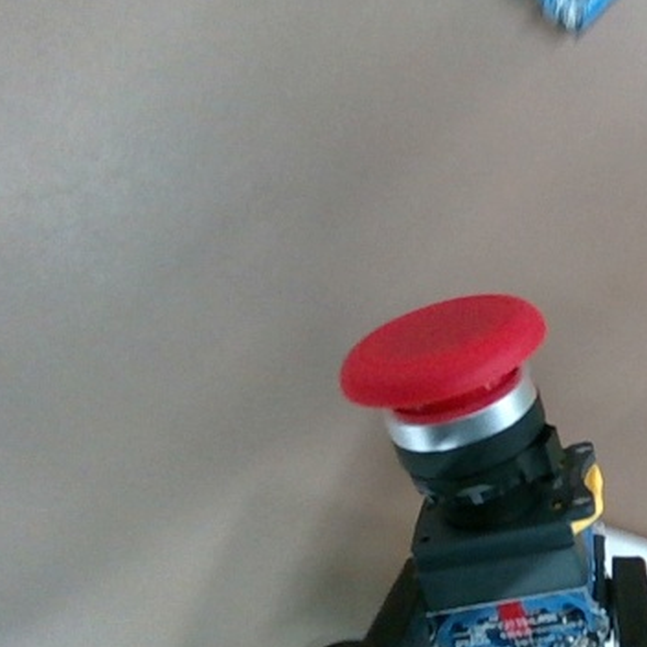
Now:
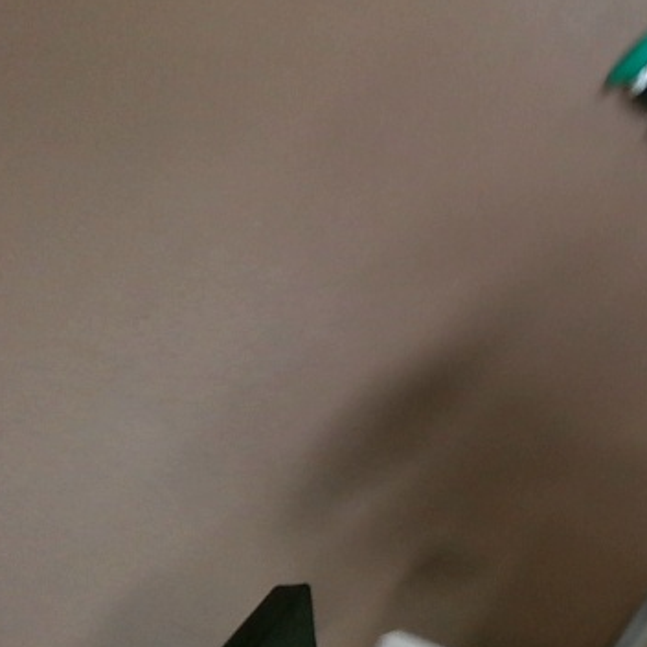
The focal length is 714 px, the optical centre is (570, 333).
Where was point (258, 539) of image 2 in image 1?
[39, 498]
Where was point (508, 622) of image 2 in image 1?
[366, 556]
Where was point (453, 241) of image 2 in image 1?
[232, 129]
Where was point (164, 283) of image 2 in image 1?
out of view
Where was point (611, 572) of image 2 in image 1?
hidden
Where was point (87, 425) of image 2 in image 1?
out of view
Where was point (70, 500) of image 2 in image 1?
out of view
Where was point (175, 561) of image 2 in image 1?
out of view
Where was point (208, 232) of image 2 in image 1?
out of view
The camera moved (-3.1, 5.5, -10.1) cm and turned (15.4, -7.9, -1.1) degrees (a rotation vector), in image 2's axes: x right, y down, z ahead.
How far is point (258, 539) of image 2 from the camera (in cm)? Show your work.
Same point in image 1: (39, 498)
Lens distortion: too large to triangulate
Depth by eye ≈ 51.7 cm
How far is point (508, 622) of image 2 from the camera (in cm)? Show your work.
Same point in image 1: (366, 556)
Lens distortion: small
Without the rotation = (366, 556) rotated by (-15.4, 7.9, 1.1) degrees = (444, 777)
Shift in y = 777 - 622 = 155 px
Pixels from centre = 777 - 333 = 444 px
Depth = (focal length · move down - pixels from centre · move ahead) / shift = (714 · 5.5 - 444 · (-10.1)) / 155 = (3927 - (-4484.4)) / 155 = 8411.4 / 155 = 54.3 cm
